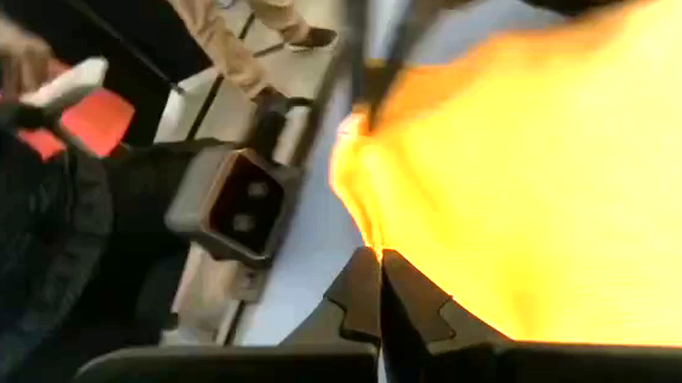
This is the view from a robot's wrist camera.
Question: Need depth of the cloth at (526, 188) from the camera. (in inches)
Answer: Approximately 6.2 inches.

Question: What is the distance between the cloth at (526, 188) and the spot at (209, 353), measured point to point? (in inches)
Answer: Looks like 5.9 inches.

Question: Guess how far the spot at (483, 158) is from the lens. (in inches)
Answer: The spot at (483, 158) sits about 6.8 inches away.

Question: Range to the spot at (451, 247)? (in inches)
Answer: I'd say 6.3 inches.

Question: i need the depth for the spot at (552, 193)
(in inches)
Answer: Its depth is about 6.0 inches.

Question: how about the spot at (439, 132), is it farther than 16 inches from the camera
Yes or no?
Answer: No

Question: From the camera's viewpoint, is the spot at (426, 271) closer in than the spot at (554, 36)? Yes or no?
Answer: Yes

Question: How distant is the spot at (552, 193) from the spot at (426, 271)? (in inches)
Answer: roughly 2.2 inches

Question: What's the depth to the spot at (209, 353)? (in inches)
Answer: Estimated at 1.4 inches.

